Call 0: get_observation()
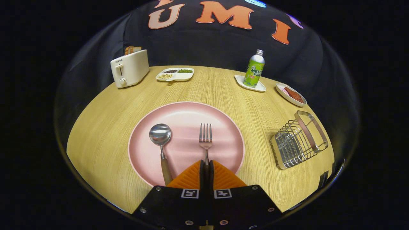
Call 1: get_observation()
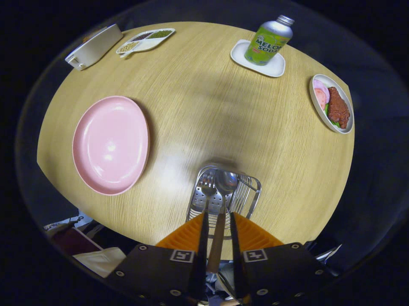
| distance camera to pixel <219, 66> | 24.3 cm |
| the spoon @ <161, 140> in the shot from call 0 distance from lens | 16.8 cm |
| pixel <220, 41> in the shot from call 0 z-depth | 45.5 cm |
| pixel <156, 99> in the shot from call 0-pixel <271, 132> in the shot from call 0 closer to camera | Pixel <271, 132> in the shot from call 0 |
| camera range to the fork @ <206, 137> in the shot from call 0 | 18.3 cm |
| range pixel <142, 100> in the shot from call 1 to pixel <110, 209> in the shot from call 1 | 27.2 cm |
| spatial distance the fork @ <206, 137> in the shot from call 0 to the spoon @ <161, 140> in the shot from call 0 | 8.0 cm |
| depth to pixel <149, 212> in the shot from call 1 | 23.3 cm |
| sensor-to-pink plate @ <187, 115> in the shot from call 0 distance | 22.7 cm |
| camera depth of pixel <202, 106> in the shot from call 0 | 22.9 cm |
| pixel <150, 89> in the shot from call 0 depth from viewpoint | 31.4 cm |
